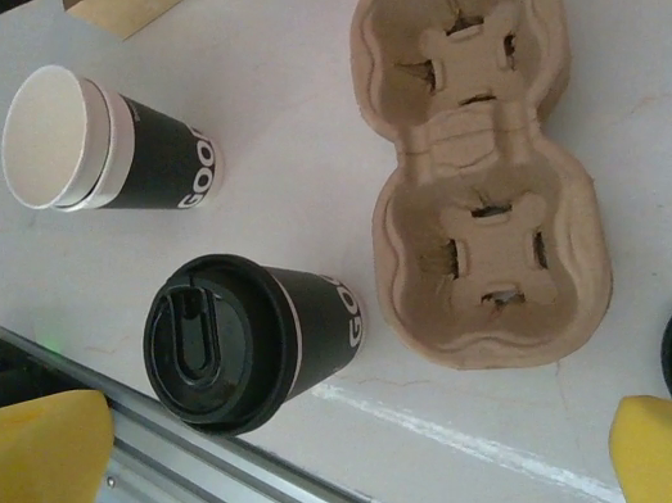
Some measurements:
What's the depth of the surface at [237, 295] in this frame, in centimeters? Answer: 23.2
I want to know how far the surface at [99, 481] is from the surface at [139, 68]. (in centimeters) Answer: 43.8
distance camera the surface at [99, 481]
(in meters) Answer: 0.095
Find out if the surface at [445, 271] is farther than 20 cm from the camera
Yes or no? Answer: Yes
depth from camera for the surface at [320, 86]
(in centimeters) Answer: 35.7
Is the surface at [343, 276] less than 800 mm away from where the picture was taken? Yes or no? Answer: Yes
